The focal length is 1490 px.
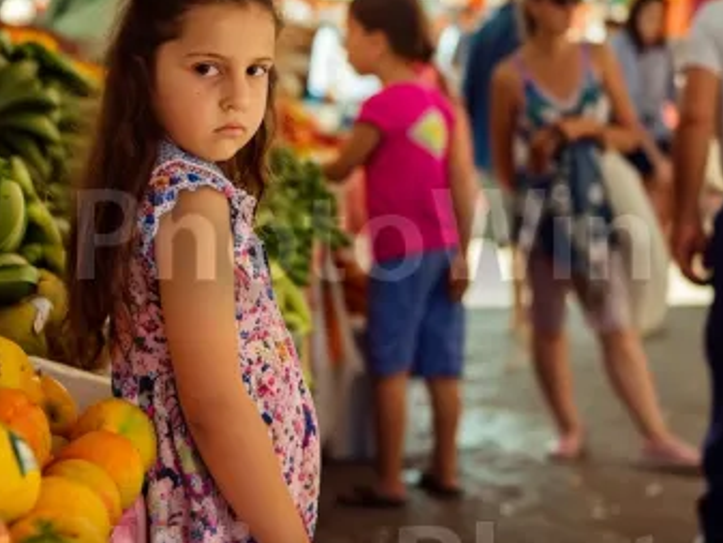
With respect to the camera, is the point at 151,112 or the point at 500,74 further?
the point at 500,74

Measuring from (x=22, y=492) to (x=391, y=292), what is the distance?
3619mm

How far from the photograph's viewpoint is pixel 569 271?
588 cm

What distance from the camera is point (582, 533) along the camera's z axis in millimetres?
5004

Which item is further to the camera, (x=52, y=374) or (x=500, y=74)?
(x=500, y=74)

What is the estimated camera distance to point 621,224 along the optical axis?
5949 mm

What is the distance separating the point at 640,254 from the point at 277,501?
4118 millimetres

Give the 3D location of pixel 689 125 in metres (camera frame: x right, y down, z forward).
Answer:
(1.02, -0.45, 4.62)

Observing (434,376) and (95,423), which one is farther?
(434,376)

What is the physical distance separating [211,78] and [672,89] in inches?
312

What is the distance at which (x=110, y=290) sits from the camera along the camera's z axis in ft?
7.67

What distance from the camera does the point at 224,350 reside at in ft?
7.00

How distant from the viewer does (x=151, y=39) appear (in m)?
2.26

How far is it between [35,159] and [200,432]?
1.91m

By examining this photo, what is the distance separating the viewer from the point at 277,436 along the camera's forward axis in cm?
235

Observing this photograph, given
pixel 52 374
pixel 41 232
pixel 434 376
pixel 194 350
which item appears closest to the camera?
pixel 194 350

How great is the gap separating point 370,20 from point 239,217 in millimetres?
3109

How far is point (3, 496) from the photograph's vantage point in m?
1.77

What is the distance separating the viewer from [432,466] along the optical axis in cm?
577

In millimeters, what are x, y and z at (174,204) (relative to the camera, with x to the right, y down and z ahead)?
(-277, -99, 2202)

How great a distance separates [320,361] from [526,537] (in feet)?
3.56

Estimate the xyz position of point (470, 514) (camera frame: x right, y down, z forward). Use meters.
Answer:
(0.39, 0.86, 5.30)

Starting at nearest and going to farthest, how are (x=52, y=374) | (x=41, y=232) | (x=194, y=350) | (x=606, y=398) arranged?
(x=194, y=350), (x=52, y=374), (x=41, y=232), (x=606, y=398)
